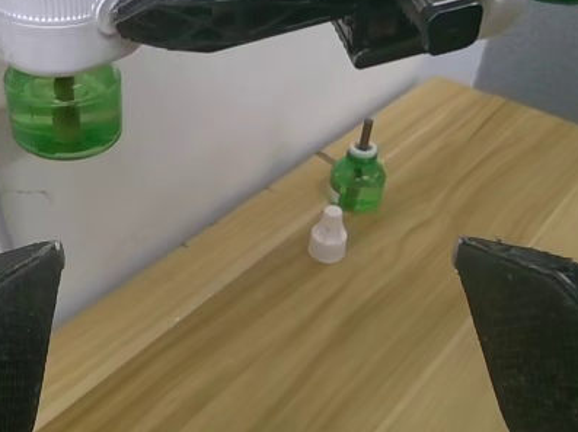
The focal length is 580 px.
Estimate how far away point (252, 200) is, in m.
0.496
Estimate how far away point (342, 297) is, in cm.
41.7
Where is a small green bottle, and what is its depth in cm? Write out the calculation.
Location: (357, 175)
Edges: (334, 167), (383, 167)
Span in the image = 383 - 334 = 49 px
True span ≈ 4.0 cm
Distance = focal length × true span / span in the image = 580 × 4.0 / 49 = 47.3 cm
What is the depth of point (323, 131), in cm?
53.7
